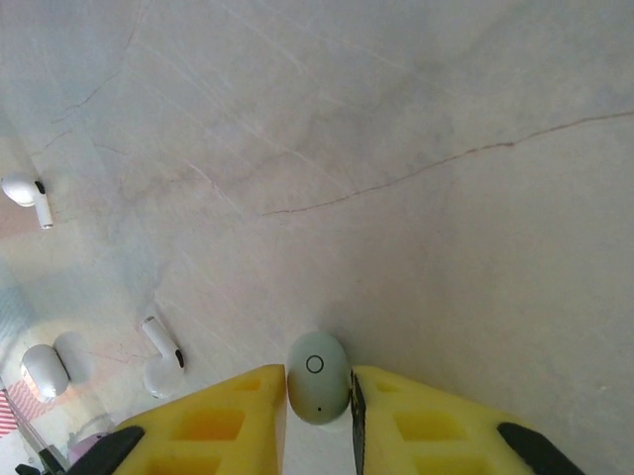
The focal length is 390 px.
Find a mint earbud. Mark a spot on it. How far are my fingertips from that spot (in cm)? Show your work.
Where the fingertips would meet: pixel (318, 385), depth ~ 9.3 cm
Mint earbud: pixel (317, 388), depth ~ 8.4 cm
Forward = object depth - fingertip depth = 8.4 - 9.3 = -0.9 cm
Right of the fingertips ~ 0.0 cm
Down from the fingertips ~ -0.3 cm
Distance = sqrt(forward**2 + right**2 + down**2) = sqrt((-0.9)**2 + 0.0**2 + (-0.3)**2) = 0.9 cm
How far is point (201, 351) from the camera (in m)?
0.151
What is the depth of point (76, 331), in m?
0.259
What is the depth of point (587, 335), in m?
0.063
